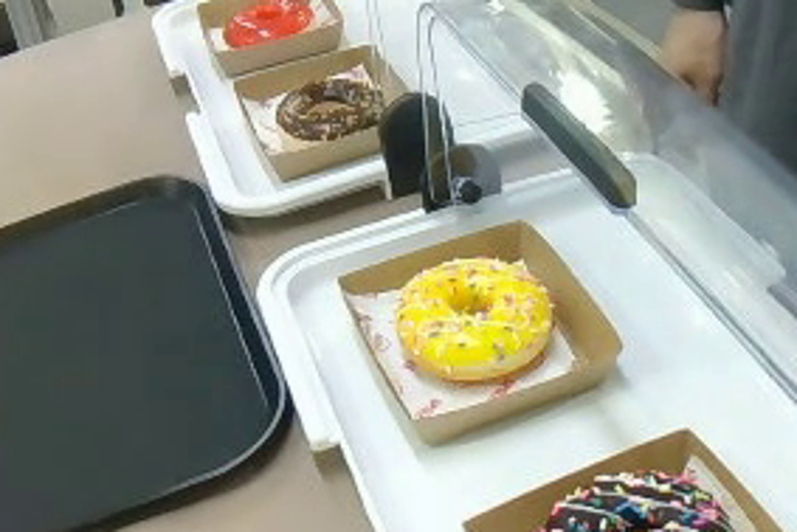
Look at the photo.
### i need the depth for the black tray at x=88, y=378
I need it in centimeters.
Looks like 62.4 centimeters.

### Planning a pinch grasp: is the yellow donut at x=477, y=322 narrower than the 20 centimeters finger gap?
Yes

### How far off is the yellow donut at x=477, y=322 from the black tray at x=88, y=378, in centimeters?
About 26.2 centimeters, straight-line.

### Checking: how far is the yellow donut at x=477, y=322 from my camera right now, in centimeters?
About 57.9 centimeters from the camera.

